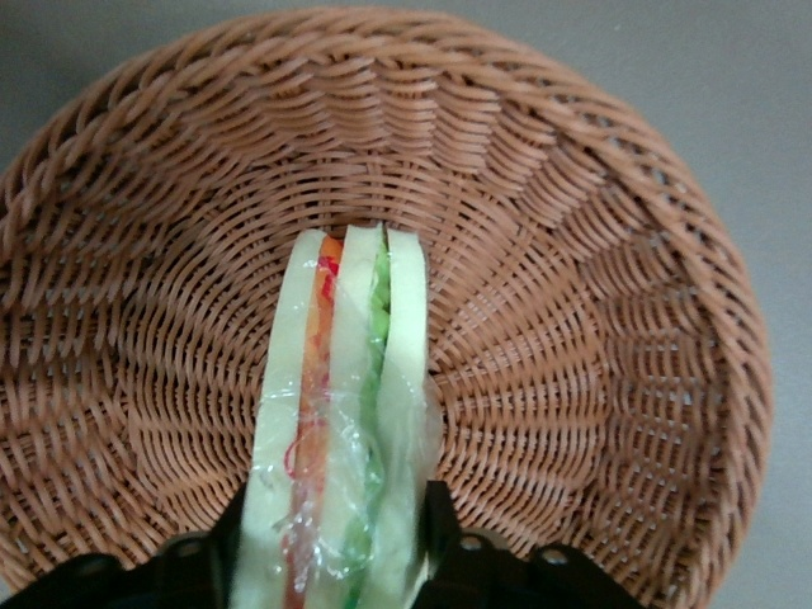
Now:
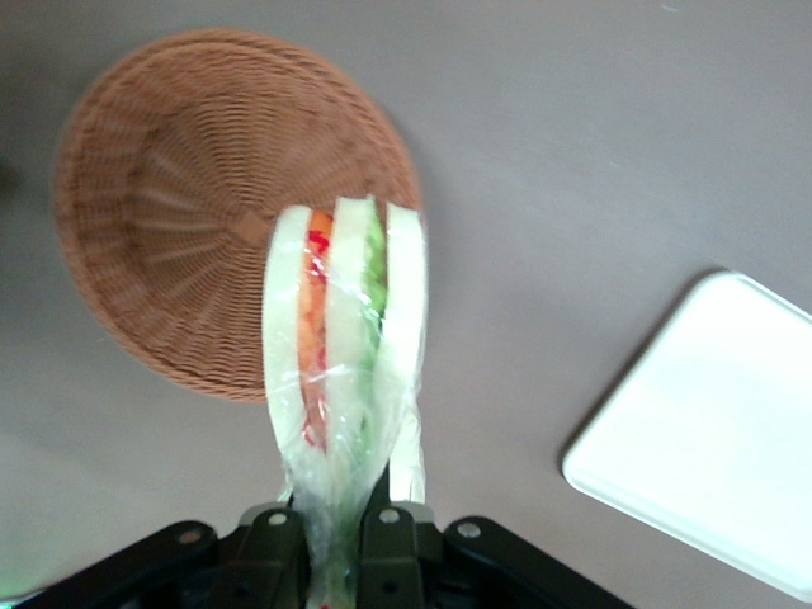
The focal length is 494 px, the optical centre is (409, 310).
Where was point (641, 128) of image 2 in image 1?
out of view
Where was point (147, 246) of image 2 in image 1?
[137, 400]
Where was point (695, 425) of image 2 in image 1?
out of view
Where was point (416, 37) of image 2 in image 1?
[772, 133]
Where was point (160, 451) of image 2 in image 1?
out of view
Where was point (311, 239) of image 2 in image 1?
moved
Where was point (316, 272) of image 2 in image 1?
moved
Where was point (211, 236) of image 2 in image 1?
hidden
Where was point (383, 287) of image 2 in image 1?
moved
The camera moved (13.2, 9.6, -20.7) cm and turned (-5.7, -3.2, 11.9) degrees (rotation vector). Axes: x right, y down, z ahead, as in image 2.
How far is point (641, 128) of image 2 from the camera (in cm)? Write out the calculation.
Same point in image 1: out of view, so can't triangulate
Depth by eye ≈ 40.9 cm
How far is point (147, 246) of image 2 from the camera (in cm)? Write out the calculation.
Same point in image 1: (137, 400)
Lens distortion: small
Corrected for the turn = (137, 400) rotated by (5.7, 3.2, -11.9) degrees = (194, 397)
Parallax in y = 397 - 246 = 151 px
Pixels from centre = 397 - 310 = 87 px
Depth = (focal length · move down - pixels from centre · move ahead) / parallax = (494 · 9.6 - 87 · (-20.7)) / 151 = (4742.4 - (-1800.9)) / 151 = 6543.3 / 151 = 43.3 cm
